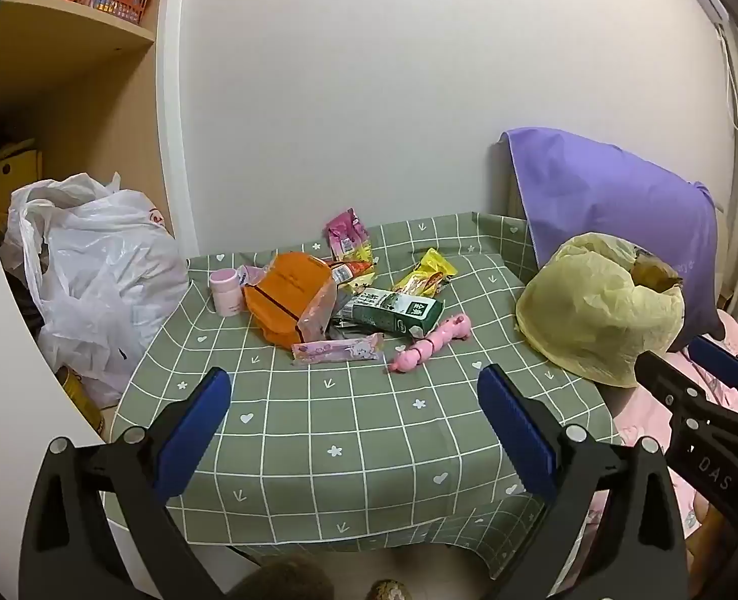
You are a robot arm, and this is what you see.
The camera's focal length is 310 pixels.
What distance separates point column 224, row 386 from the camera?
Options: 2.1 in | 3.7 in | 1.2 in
3.7 in

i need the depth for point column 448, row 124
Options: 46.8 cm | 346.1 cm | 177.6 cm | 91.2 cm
46.8 cm

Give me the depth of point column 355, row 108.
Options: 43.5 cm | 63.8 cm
43.5 cm

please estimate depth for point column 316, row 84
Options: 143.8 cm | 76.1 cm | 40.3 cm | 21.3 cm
40.3 cm

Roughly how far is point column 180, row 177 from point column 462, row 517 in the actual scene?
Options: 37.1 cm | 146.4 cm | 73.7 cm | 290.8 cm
73.7 cm

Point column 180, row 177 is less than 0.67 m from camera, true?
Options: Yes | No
Yes

